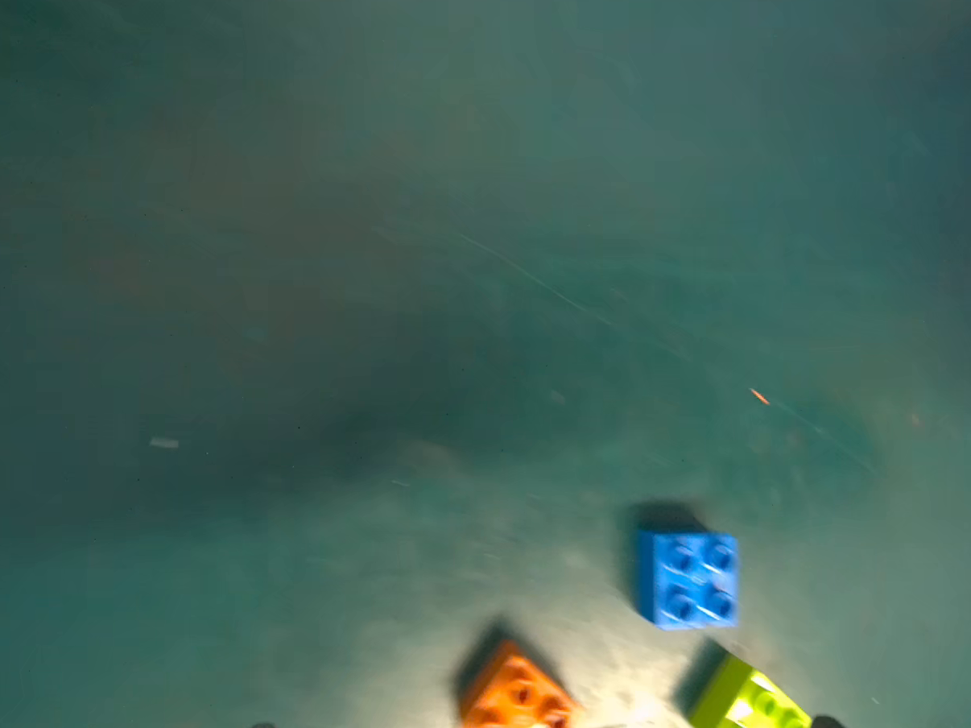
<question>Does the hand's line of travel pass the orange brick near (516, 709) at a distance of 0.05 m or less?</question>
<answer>no</answer>
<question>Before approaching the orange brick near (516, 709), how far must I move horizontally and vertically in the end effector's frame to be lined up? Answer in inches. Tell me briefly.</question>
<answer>It's 0.4 in left and 3.0 in down.</answer>
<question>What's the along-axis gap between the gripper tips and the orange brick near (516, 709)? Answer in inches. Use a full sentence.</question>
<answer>Measured along the approach axis, the fingertips are short of the orange brick near (516, 709) by 2.2 in.</answer>
